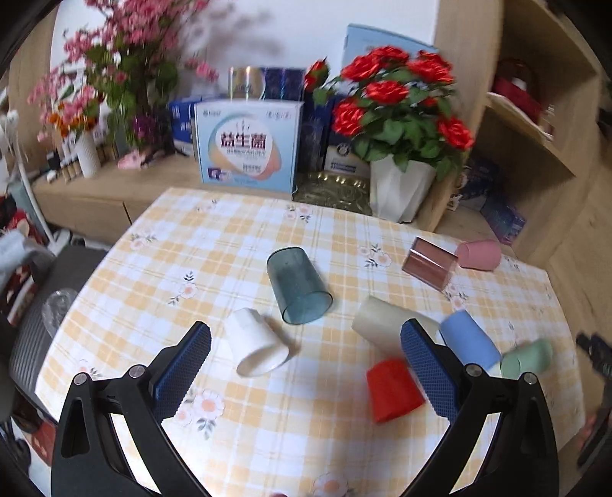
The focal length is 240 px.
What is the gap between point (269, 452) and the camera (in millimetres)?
188

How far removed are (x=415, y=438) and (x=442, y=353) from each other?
242 mm

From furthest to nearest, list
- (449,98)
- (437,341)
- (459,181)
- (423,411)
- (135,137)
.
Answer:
(135,137) > (459,181) > (449,98) > (437,341) > (423,411)

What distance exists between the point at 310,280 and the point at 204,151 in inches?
19.02

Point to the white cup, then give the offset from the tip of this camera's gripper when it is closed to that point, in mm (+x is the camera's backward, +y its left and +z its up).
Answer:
[256, 346], offset (-91, 48, -58)

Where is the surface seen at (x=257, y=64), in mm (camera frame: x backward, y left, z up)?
(-592, 159, 642)

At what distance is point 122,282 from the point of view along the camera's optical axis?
314 mm

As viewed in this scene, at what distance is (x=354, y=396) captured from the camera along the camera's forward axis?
246 mm

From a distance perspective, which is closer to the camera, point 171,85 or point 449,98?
point 449,98

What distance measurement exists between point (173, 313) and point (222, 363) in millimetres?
107

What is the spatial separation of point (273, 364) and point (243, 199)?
37.9 cm

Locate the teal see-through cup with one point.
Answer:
(298,285)

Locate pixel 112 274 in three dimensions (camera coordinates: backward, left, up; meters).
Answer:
(-0.321, 0.348, -0.037)

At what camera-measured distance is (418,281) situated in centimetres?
39.6

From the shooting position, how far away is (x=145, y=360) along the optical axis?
23.7cm

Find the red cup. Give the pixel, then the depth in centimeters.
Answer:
[394, 390], 20.7 centimeters

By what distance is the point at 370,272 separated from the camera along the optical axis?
40.1cm

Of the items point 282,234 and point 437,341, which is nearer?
point 437,341

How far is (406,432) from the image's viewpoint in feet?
0.688

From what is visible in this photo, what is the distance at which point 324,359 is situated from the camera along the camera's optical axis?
0.280m
